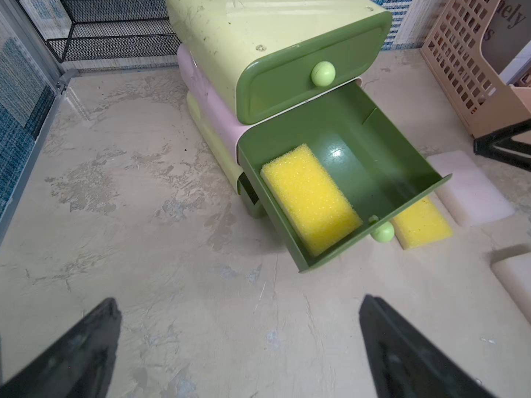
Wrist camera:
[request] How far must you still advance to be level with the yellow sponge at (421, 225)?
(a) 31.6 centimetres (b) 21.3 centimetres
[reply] b
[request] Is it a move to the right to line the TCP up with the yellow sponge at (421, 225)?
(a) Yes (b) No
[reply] a
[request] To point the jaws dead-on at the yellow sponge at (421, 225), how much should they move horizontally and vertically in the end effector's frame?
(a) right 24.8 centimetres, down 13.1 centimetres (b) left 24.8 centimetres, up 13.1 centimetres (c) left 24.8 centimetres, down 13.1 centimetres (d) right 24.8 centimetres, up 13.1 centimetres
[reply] a
